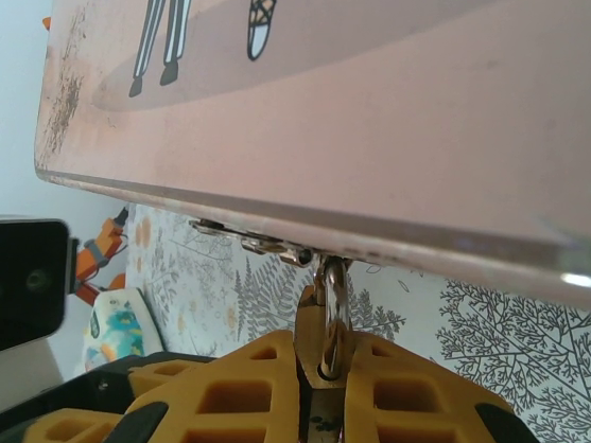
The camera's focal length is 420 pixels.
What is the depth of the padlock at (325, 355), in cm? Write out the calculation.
Real size ≈ 1.1 cm
Edges: (297, 357), (352, 354)
Size in pixels = √((352 − 297)² + (357 − 354)²) = 55 px
Distance from the camera = focal length × real size / size in pixels = 420 × 1.1 / 55 = 8.4 cm
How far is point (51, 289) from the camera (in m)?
0.152
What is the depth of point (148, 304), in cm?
49.3
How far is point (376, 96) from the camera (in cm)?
5.6
